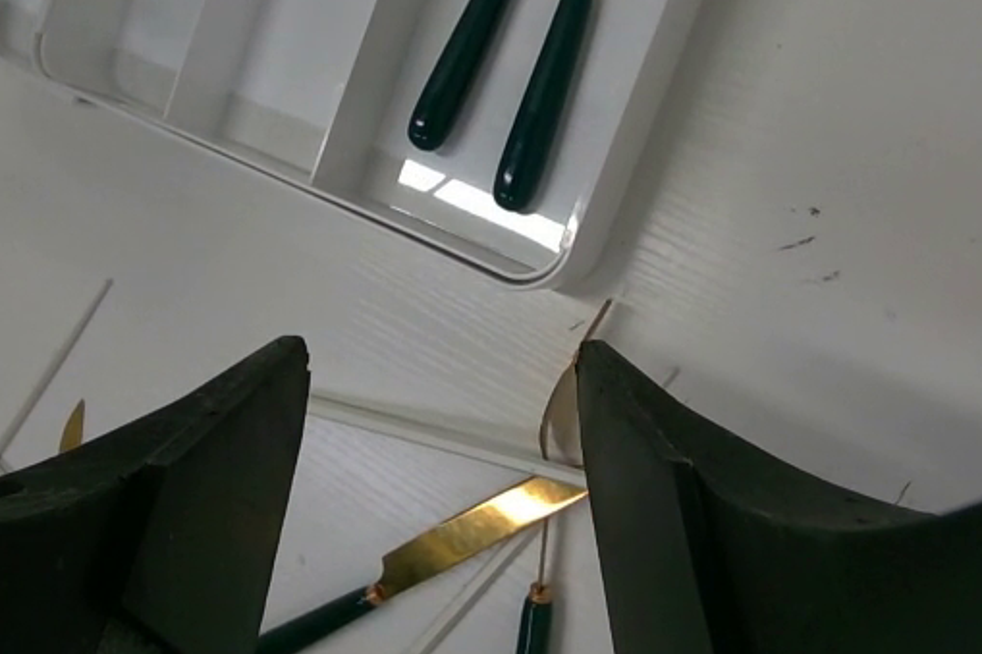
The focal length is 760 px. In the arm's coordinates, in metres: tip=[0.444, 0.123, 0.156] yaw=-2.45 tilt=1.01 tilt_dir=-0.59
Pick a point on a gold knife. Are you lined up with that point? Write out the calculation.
Gold knife: pixel (473, 545)
Spot straight below the gripper: (608, 338)
Error right in the picture ≈ -0.050 m
Error up in the picture ≈ -0.078 m
Picture right, in the arm's axes = (cos(yaw), sin(yaw)) = (cos(-2.45), sin(-2.45)) = (-0.770, -0.638)
Picture up, in the arm's axes = (-sin(yaw), cos(yaw)) = (0.638, -0.770)
Move = error right × picture right + error up × picture up = -0.050 × (-0.770, -0.638) + (-0.078) × (0.638, -0.770) = (-0.011, 0.092) m
New position = tip + move = (0.444, 0.123) + (-0.011, 0.092) = (0.433, 0.215) m
Length of the move = √((-0.011)² + 0.092²) = 0.093 m
Lined up (within 0.02 m)? 0.093 ≥ 0.02, so no
